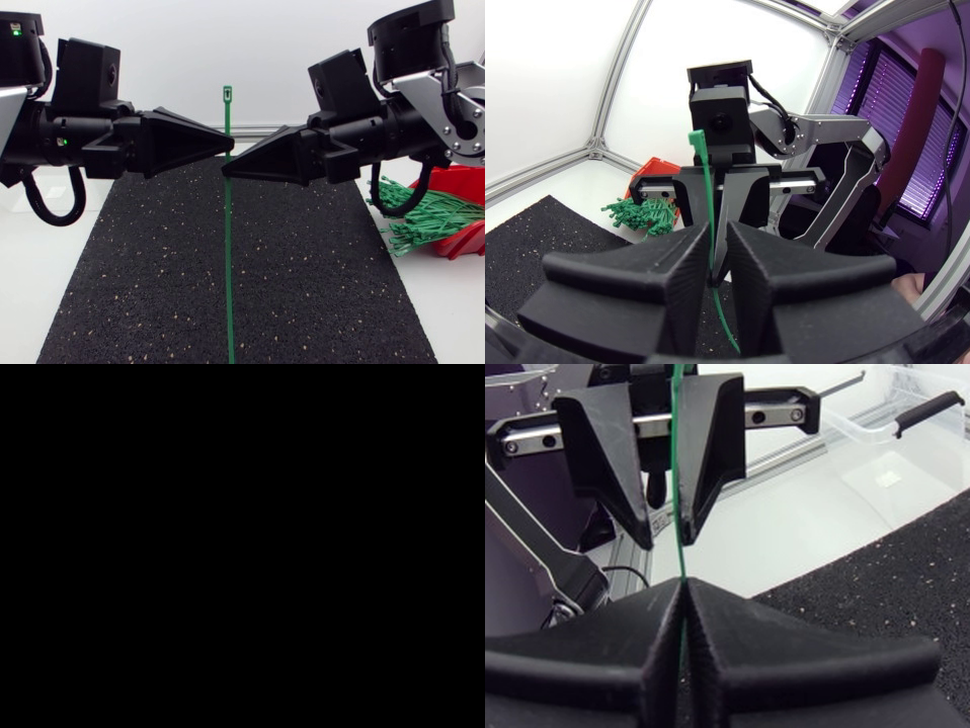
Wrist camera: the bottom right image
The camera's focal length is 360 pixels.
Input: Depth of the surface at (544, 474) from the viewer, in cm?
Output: 218.3 cm
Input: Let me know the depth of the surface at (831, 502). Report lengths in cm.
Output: 62.8 cm
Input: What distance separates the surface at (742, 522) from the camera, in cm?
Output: 70.1 cm
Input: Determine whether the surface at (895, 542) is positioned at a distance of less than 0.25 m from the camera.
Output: no
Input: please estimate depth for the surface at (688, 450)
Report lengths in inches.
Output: 4.4 in
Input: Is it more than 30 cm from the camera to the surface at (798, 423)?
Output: no
